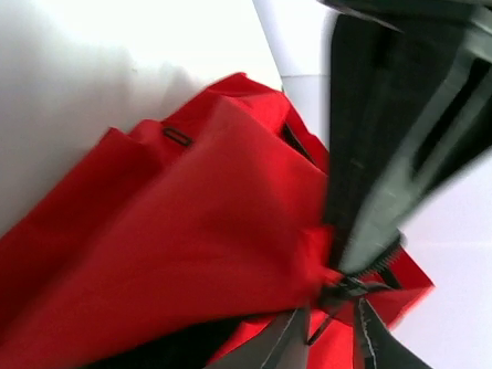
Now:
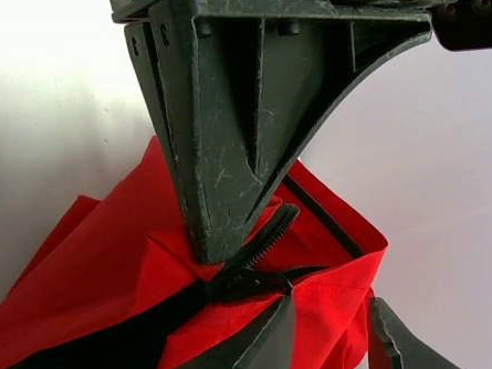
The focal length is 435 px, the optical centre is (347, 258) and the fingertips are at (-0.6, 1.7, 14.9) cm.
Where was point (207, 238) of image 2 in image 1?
[352, 247]
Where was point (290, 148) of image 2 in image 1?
[437, 181]
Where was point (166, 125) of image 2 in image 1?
[356, 129]
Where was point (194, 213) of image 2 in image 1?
[350, 221]
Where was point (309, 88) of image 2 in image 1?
[467, 132]
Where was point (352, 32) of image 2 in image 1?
out of view
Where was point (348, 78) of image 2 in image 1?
out of view
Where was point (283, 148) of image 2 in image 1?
[432, 179]
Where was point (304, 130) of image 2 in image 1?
[450, 169]
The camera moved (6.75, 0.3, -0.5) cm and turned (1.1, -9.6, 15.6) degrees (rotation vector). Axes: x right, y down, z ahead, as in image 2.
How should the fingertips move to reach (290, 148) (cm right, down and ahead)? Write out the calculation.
In image 1: (437, 181)
Lens distortion: small
Without the rotation = (437, 181) rotated by (-1.1, 9.6, -15.6) degrees = (491, 154)
Parallax in x = 491 - 290 = 201 px
Pixels from centre = 491 - 347 = 144 px
Depth = (focal length × move right - pixels from centre × move ahead) / parallax = (435 × 6.75 - 144 × (-0.5)) / 201 = (2936.25 - (-72)) / 201 = 3008.25 / 201 = 15.0 cm
Right of the camera = (x - centre x) × depth / focal length = (290 - 347) × 15.0 / 435 = -2.0 cm
Down from the camera = (y - centre y) × depth / focal length = (148 - 258) × 15.0 / 435 = -3.8 cm
From the fingertips = (right, down, depth) - fingertips = (-2.0, -3.8, 15.0) - (-0.6, 1.7, 14.9) = (-1.4, -5.5, 0.1) cm
If I closed now, would that point be between the fingertips? no
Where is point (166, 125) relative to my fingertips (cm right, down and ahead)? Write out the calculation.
In image 1: (356, 129)
Lens distortion: small
Without the rotation = (356, 129) rotated by (-1.1, 9.6, -15.6) degrees = (394, 129)
Parallax in x = 394 - 166 = 228 px
Pixels from centre = 394 - 347 = 47 px
Depth = (focal length × move right - pixels from centre × move ahead) / parallax = (435 × 6.75 - 47 × (-0.5)) / 228 = (2936.25 - (-23.5)) / 228 = 2959.75 / 228 = 13.0 cm
Right of the camera = (x - centre x) × depth / focal length = (166 - 347) × 13.0 / 435 = -5.4 cm
Down from the camera = (y - centre y) × depth / focal length = (125 - 258) × 13.0 / 435 = -4.0 cm
From the fingertips = (right, down, depth) - fingertips = (-5.4, -4.0, 13.0) - (-0.6, 1.7, 14.9) = (-4.8, -5.7, -1.9) cm
If I closed now, would that point be between the fingertips? no
